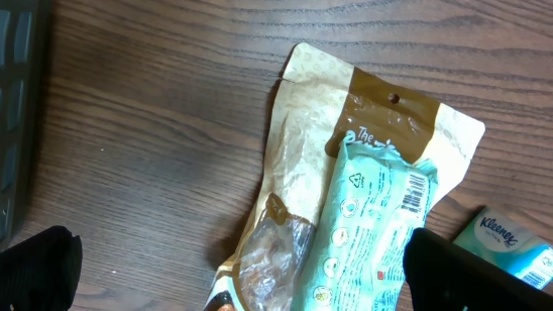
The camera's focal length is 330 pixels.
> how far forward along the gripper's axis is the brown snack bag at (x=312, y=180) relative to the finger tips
About 10.6 centimeters along the axis.
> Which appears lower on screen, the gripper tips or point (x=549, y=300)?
In the picture, point (x=549, y=300) appears lower than the gripper tips.
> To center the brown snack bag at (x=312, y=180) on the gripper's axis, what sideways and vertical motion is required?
Go 5.3 centimeters to the right and 5.0 centimeters down.
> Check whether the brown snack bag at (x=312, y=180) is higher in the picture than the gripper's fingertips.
Yes.
